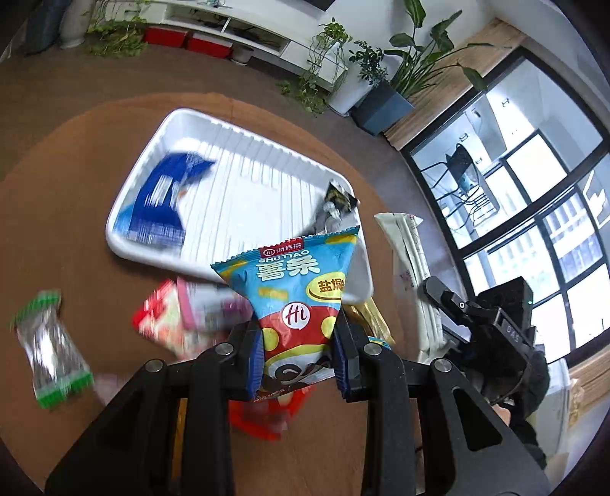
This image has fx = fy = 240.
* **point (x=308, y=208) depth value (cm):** 34
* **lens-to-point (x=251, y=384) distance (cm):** 7
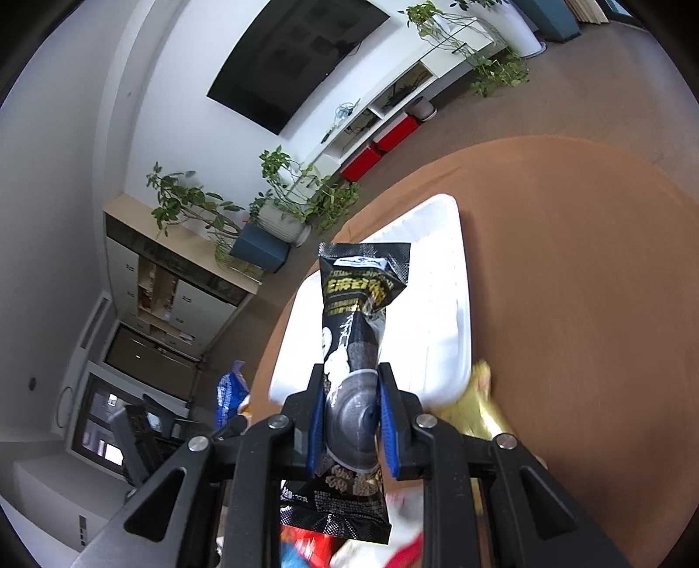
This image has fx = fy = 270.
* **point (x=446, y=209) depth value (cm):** 25
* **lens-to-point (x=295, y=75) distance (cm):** 142
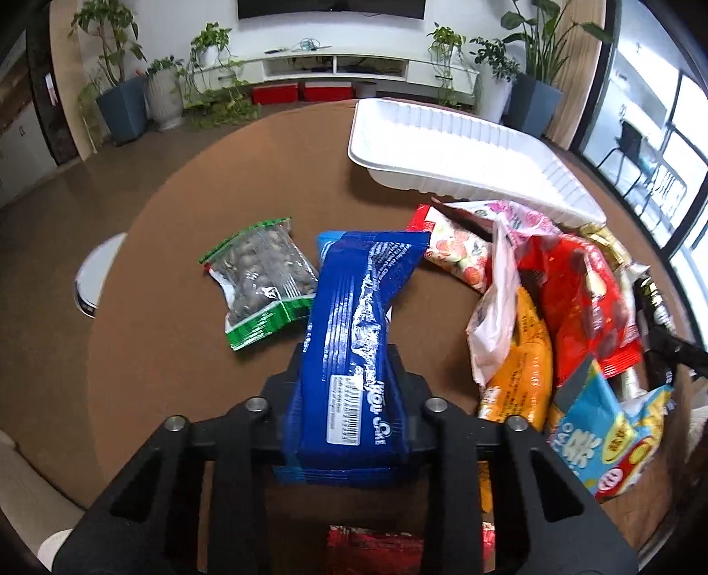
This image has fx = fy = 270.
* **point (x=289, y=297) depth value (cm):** 15
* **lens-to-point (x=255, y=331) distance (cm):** 14
